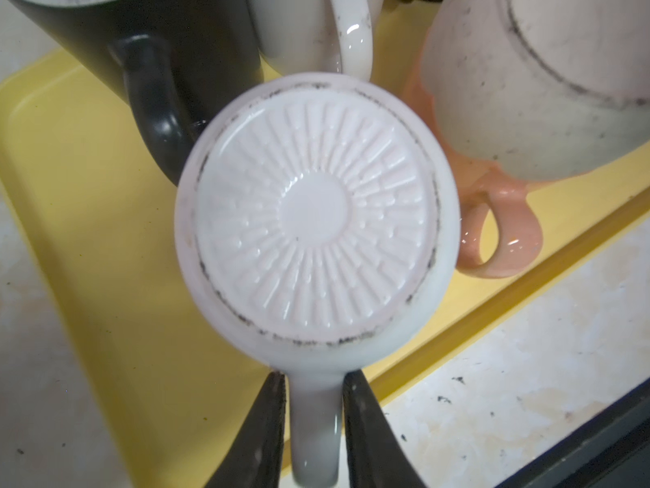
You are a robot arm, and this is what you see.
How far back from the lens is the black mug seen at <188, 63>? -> Looks like 10.2 centimeters.
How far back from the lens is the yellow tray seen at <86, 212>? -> Looks like 16.2 centimeters.
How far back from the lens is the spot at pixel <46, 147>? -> Looks like 16.3 centimeters.
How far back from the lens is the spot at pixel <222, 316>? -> Looks like 7.4 centimeters.
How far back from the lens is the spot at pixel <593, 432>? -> Looks like 16.9 centimeters.
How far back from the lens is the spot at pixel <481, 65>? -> Looks like 8.7 centimeters.
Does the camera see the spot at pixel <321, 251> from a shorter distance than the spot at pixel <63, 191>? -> Yes.
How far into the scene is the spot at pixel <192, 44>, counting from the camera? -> The spot at pixel <192, 44> sits about 9.7 centimeters away.
